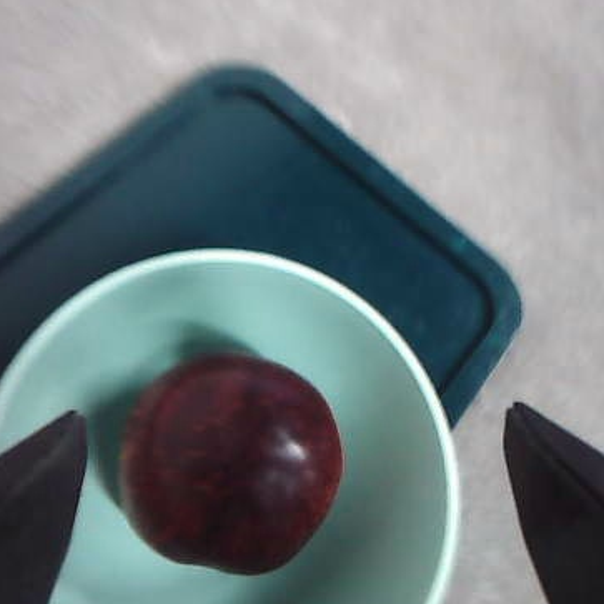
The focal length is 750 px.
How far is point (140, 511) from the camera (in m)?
0.199
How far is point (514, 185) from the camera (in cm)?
32.9
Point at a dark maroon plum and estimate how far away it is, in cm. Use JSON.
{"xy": [233, 461], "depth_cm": 19.2}
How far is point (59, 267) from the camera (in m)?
0.262
